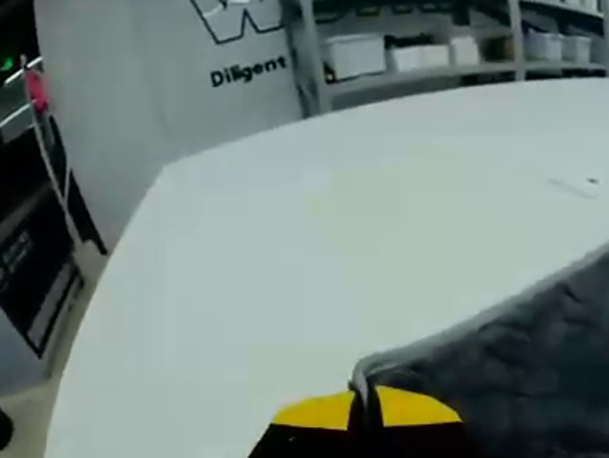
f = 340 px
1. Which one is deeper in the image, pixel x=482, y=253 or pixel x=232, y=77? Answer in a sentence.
It's pixel x=232, y=77.
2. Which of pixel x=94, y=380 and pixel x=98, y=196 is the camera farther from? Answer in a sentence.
That's pixel x=98, y=196.
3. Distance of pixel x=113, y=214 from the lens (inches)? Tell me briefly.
Somewhere near 83.9 inches.
